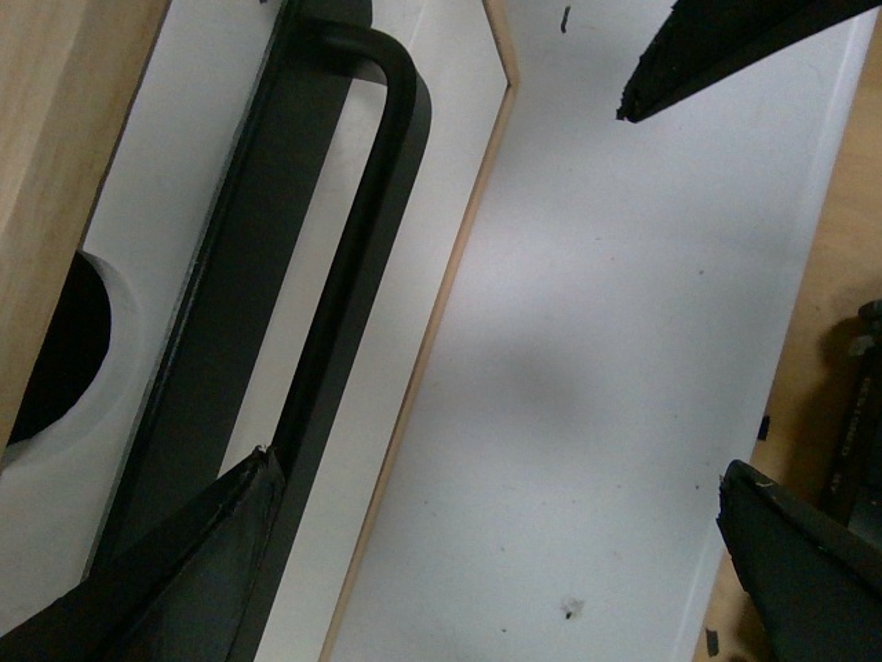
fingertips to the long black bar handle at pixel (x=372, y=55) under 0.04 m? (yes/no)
no
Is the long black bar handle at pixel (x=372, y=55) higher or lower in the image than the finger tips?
higher
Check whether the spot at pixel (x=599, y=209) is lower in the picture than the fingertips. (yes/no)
no
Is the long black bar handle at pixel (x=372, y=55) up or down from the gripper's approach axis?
up
